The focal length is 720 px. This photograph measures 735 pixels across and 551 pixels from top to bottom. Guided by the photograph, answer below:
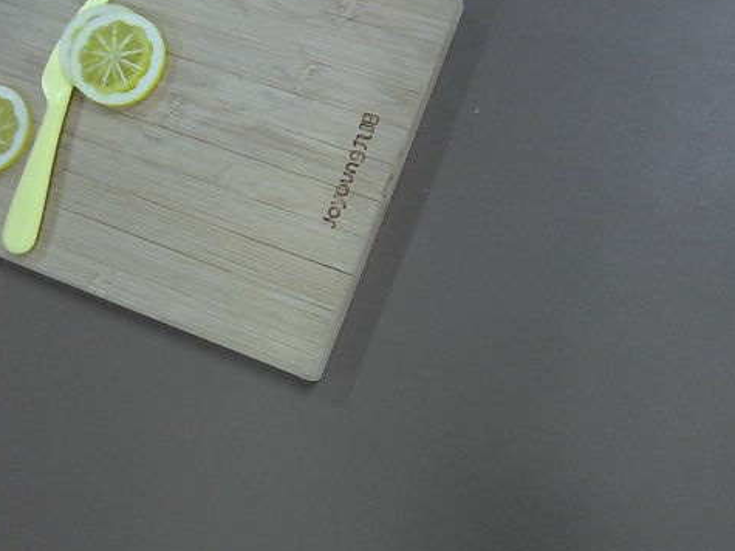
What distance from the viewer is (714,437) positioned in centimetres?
36.3

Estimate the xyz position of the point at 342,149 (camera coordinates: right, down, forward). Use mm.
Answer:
(-14, -73, 419)

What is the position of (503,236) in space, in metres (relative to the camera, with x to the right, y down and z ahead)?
(0.078, -0.022, 0.405)

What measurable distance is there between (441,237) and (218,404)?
0.537 ft

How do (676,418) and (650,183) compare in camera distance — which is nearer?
(676,418)

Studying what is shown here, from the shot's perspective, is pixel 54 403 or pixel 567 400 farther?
pixel 54 403

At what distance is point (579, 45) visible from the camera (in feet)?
1.360

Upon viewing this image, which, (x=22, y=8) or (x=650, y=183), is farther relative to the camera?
(x=22, y=8)

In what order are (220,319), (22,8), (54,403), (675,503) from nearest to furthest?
(675,503) → (220,319) → (54,403) → (22,8)

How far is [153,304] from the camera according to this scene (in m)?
0.429

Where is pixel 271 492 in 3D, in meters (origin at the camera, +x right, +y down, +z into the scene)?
(-0.055, 0.125, 0.409)

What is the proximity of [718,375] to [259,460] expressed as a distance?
25.9 cm

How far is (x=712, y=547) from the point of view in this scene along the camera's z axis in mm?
353

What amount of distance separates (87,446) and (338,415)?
0.157 m

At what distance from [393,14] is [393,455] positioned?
0.256 meters

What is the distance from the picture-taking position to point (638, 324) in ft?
1.250

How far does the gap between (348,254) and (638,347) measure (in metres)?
0.167

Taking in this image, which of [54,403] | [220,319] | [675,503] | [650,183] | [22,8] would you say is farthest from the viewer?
[22,8]

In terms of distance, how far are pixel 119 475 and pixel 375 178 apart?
23.2 centimetres

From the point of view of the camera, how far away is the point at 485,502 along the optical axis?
382 mm

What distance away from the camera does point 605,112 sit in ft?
1.327

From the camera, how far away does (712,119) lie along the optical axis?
391mm

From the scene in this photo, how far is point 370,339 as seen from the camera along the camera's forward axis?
41.2 cm
